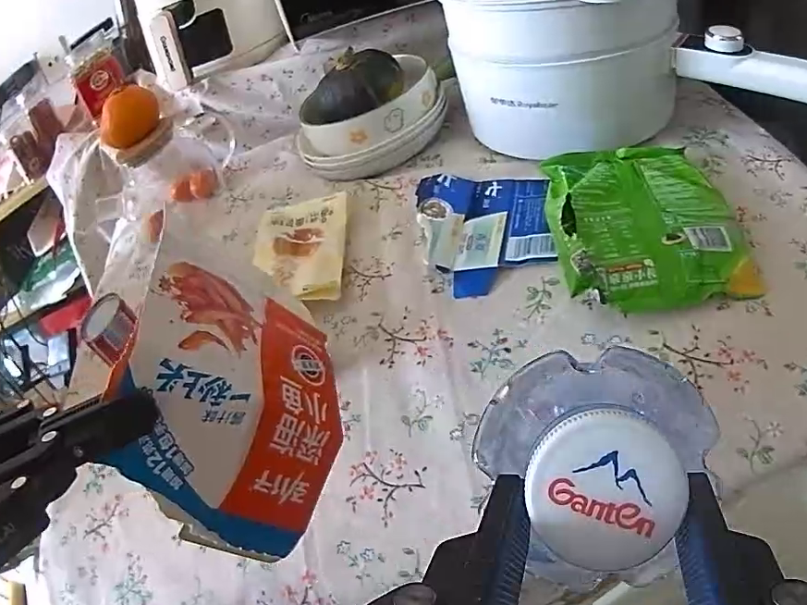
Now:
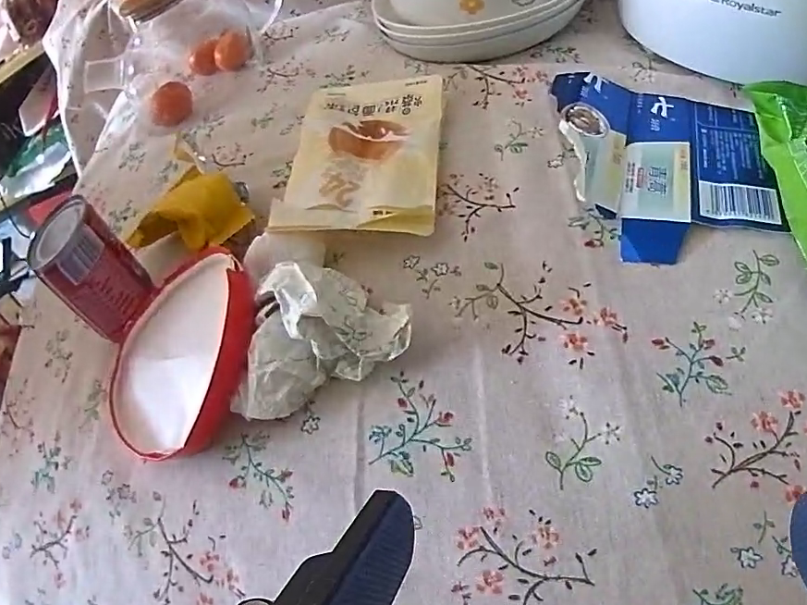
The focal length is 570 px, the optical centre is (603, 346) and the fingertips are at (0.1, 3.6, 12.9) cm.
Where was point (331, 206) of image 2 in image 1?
[276, 289]
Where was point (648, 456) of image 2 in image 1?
[460, 411]
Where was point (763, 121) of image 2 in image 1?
[551, 186]
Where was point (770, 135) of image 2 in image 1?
[552, 195]
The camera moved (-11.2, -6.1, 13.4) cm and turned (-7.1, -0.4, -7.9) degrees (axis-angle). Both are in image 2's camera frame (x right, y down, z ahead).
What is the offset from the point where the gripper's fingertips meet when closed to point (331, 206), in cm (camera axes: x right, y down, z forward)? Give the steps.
Same point in image 1: (276, 289)
Lens distortion: too large to triangulate
Depth ≈ 27.7 cm
Right of the camera ≈ -14.7 cm
Down from the camera ≈ -7.6 cm
From the fingertips = (right, down, depth) − fingertips = (-14.7, -7.6, 27.7) − (0.1, 3.6, 12.9) = (-14.8, -11.2, 14.8) cm
Between the fingers? no
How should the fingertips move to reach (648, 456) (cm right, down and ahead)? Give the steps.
Same point in image 1: (460, 411)
Lens distortion: small
Corrected for the turn = (460, 411) rotated by (7.1, 0.4, 7.9) degrees = (462, 320)
Parallax in x = 462 − 648 = -186 px
Pixels from centre = 462 − 603 = -141 px
Depth = (focal length × move right − pixels from centre × move ahead) / parallax = (570 × (-11.2) − (-141) × 13.4) / (-186) = (-6384 − (-1889.4)) / (-186) = -4494.6 / (-186) = 24.2 cm
Right of the camera = (x − centre x) × depth / focal length = (648 − 603) × 24.2 / 570 = 1.9 cm
Down from the camera = (y − centre y) × depth / focal length = (456 − 346) × 24.2 / 570 = 4.7 cm
From the fingertips = (right, down, depth) − fingertips = (1.9, 4.7, 24.2) − (0.1, 3.6, 12.9) = (1.8, 1.1, 11.3) cm
Between the fingers? no
